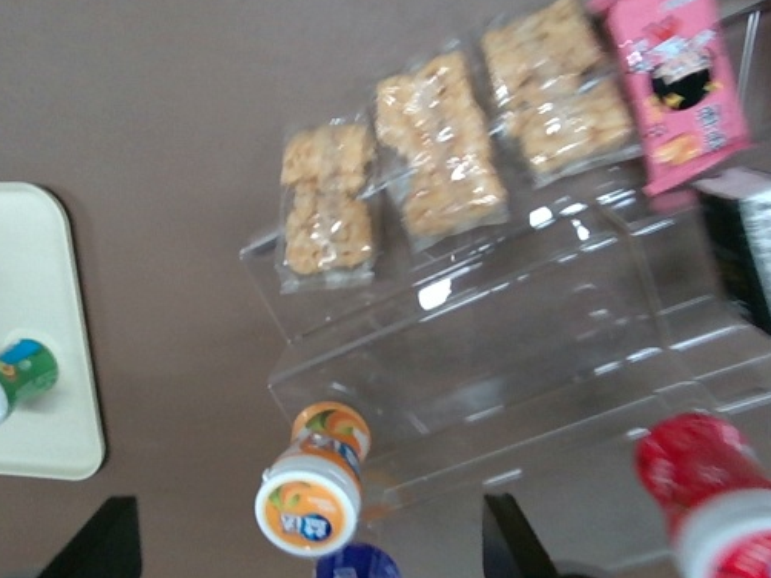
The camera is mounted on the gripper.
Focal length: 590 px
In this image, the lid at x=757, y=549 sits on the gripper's right.
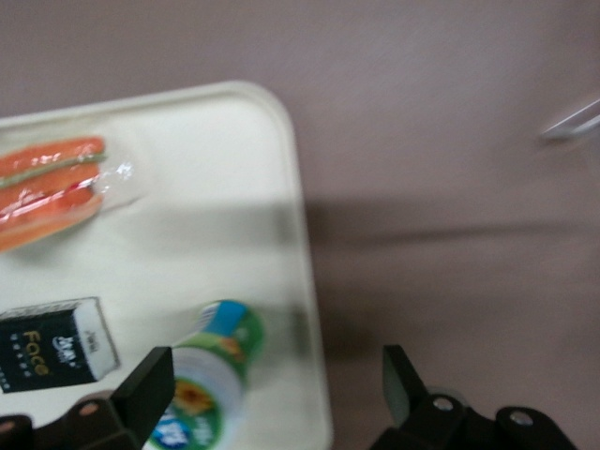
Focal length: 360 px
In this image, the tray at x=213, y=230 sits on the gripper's left.
